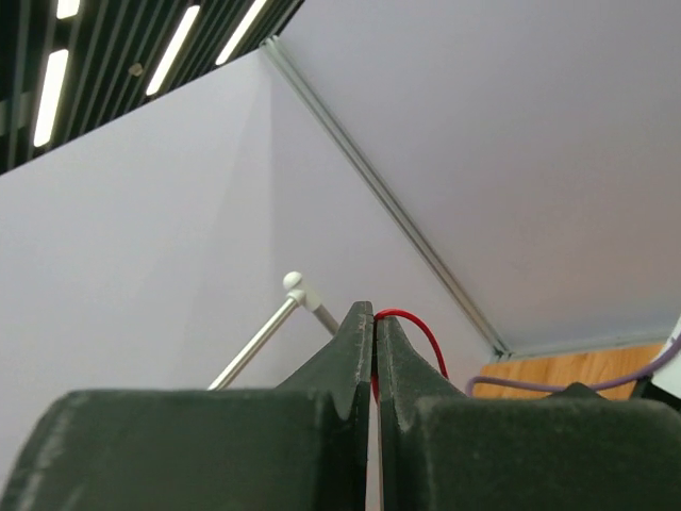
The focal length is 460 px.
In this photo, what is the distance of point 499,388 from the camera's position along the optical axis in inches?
41.75

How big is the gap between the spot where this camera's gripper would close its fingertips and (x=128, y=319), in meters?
0.680

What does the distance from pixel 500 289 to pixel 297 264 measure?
0.508m

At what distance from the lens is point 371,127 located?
1.017 m

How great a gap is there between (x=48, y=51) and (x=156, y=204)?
240.1 centimetres

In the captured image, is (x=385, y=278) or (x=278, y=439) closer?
(x=278, y=439)

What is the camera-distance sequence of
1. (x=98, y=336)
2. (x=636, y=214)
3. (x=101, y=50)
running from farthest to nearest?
(x=101, y=50) > (x=636, y=214) > (x=98, y=336)

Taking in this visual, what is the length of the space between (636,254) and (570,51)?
412 mm

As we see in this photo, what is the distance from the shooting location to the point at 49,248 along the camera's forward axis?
27.44 inches

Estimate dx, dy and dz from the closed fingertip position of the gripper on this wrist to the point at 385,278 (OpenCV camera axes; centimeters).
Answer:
(9.4, 3.3, 90.7)

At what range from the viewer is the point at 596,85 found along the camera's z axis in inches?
28.18

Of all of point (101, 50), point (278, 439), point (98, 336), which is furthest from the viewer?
point (101, 50)

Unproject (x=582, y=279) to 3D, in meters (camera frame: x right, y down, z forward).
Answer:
(0.523, 0.052, 0.950)

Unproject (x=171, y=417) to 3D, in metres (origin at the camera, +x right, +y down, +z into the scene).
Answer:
(-0.012, 0.012, 0.034)

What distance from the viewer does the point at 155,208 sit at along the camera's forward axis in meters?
0.801

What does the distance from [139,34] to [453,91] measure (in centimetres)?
292.8

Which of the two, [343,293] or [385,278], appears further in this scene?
[385,278]

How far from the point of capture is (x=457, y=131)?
35.73 inches

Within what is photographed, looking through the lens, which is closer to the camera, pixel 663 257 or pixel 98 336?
pixel 98 336

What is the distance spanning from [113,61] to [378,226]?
2.845 m

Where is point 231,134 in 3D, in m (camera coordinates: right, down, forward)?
(-0.212, -0.236, 0.919)

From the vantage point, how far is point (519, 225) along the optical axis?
3.143 ft

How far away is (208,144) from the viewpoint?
886mm

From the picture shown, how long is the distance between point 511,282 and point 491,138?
0.367 m

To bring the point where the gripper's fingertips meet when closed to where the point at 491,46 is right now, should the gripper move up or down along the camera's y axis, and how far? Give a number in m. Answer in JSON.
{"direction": "up", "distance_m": 0.381}

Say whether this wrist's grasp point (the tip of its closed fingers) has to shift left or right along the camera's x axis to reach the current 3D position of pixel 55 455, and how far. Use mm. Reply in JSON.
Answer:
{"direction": "left", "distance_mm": 31}

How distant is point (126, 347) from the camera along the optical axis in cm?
72.2
